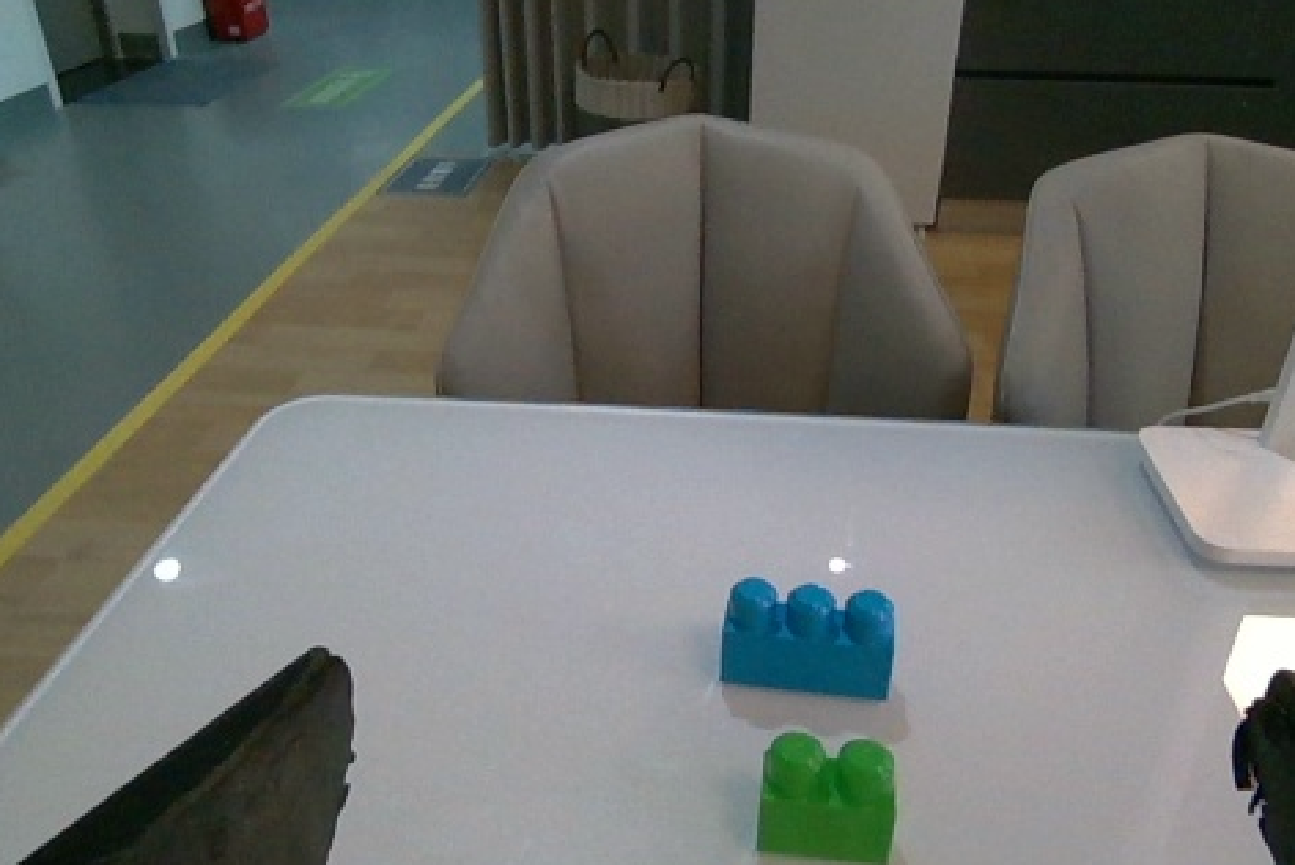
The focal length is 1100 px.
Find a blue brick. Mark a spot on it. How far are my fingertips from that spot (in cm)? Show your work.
Where the fingertips would meet: at (789, 695), depth ≈ 10.2 cm
Blue brick: at (797, 643), depth ≈ 59.9 cm
Ahead = object depth - fingertip depth = 59.9 - 10.2 = 49.7 cm
Right of the fingertips ≈ 4.7 cm
Down from the fingertips ≈ 7.6 cm
Distance = √(ahead² + right² + down²) = √(49.7² + 4.7² + 7.6²) = 50.5 cm
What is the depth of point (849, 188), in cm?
96.1
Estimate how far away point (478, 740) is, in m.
0.590
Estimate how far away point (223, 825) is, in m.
0.076
